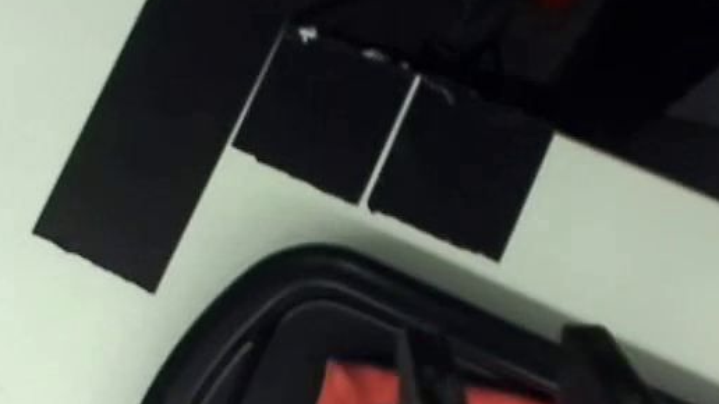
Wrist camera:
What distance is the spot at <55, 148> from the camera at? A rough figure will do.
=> The spot at <55, 148> sits about 14 inches away.
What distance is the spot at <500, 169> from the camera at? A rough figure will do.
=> The spot at <500, 169> sits about 14 inches away.
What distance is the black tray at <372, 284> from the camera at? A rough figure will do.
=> The black tray at <372, 284> sits about 13 inches away.
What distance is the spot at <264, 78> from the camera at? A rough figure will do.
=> The spot at <264, 78> sits about 14 inches away.
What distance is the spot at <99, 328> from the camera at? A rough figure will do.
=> The spot at <99, 328> sits about 14 inches away.
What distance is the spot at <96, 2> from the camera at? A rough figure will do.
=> The spot at <96, 2> sits about 14 inches away.
